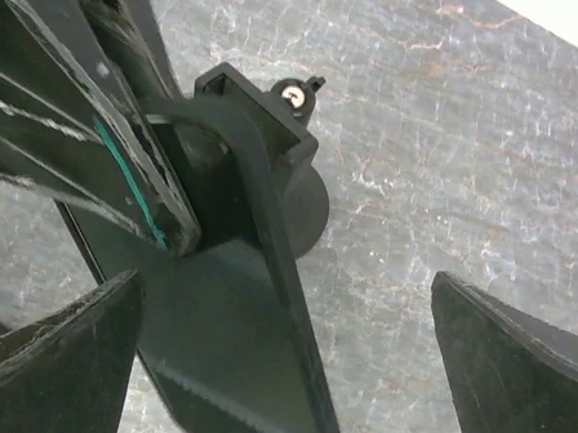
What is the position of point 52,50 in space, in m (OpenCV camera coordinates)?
(-0.050, -0.035, 0.107)

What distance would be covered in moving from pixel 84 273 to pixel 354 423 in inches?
9.75

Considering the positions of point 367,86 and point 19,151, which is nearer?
point 19,151

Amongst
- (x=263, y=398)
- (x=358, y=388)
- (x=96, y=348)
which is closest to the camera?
(x=96, y=348)

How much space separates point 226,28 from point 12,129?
1.366ft

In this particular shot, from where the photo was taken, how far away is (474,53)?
55.0cm

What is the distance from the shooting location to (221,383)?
183 mm

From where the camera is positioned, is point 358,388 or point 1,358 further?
point 358,388

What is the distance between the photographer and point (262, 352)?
0.527ft

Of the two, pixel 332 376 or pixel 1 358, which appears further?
pixel 332 376

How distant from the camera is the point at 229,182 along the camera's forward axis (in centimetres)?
12.8

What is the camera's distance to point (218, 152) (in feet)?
0.407

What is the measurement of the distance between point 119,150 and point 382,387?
1.142ft

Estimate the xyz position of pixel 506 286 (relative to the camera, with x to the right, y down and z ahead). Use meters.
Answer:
(0.199, 0.064, 0.459)

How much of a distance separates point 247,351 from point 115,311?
52mm

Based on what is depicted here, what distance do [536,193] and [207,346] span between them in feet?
1.408

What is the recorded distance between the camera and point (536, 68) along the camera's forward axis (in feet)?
1.822

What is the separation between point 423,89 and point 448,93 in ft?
0.088

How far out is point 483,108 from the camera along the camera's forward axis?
0.526 m

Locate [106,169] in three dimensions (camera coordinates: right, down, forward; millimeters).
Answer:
(-48, -12, 132)

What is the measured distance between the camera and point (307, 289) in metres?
0.432

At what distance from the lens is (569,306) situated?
461 mm

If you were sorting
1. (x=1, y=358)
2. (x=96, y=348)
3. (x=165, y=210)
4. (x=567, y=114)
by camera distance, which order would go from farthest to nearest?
(x=567, y=114) > (x=165, y=210) > (x=96, y=348) > (x=1, y=358)
